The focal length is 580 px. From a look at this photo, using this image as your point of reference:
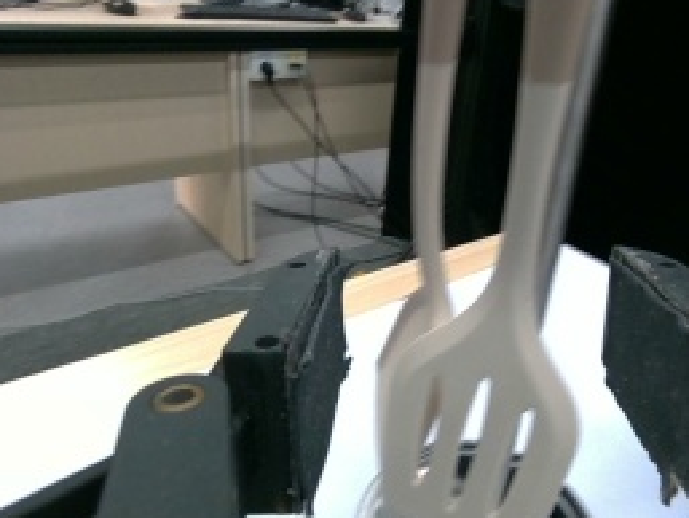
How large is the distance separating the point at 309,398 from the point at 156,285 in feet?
6.011

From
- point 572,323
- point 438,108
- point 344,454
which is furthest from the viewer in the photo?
point 572,323

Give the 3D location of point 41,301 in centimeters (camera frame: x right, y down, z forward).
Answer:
(-82.7, 11.8, 174.4)

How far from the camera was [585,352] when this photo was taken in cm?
50.2

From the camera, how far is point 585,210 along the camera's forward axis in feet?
4.485

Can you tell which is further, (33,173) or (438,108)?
(33,173)

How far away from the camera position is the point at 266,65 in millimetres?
1665

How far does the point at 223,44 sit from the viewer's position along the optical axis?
3.724 ft

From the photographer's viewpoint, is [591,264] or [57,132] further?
[57,132]

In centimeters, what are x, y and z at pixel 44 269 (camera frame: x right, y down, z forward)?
(-89.3, 3.1, 189.6)

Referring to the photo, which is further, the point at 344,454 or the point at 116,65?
the point at 116,65

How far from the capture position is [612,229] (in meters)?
1.316

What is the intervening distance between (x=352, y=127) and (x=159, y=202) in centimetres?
88.9

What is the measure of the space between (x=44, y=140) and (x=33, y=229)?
719mm

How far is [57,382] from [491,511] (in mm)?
368

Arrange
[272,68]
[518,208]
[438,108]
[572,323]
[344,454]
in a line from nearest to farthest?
[518,208]
[438,108]
[344,454]
[572,323]
[272,68]

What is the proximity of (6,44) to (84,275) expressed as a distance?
0.980m

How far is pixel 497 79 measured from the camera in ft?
4.783

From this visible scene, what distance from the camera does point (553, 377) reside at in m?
0.214

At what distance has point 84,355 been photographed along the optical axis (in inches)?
60.61

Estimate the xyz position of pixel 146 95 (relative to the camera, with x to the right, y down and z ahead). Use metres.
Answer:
(-0.502, -0.421, 1.575)

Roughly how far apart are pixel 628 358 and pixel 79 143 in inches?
64.87

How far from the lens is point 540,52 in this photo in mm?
166
